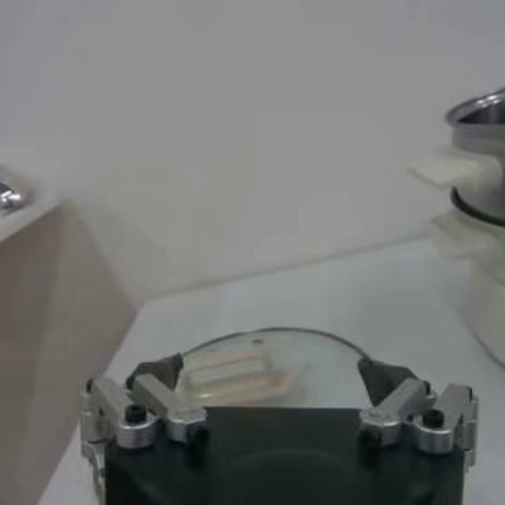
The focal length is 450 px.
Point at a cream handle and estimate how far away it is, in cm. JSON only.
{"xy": [452, 168], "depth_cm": 33.4}
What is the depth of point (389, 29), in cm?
60.6
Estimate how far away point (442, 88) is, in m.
0.629
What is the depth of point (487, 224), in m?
0.340
